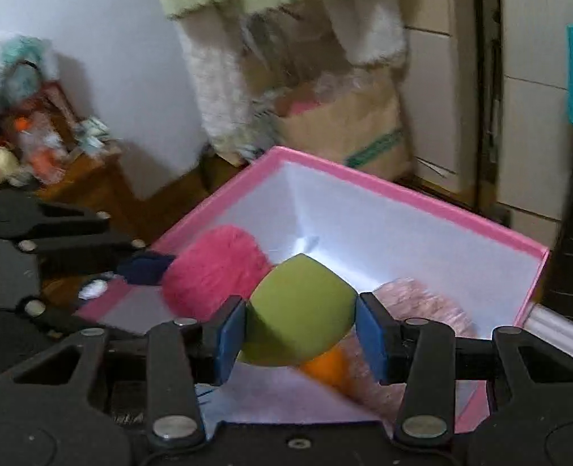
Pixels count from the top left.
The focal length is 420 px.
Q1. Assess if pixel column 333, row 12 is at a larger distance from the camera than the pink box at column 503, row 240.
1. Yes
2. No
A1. 1

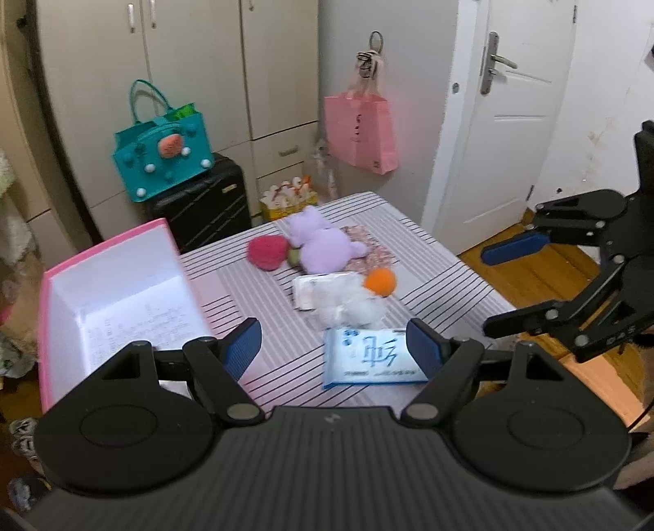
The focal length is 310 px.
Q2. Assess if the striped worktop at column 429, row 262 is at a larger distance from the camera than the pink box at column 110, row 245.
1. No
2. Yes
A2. 2

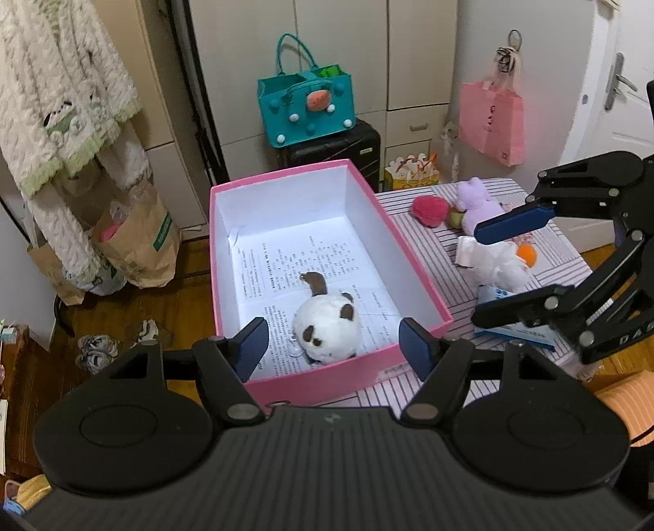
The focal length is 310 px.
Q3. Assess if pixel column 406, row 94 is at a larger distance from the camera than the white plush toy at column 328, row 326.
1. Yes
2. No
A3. 1

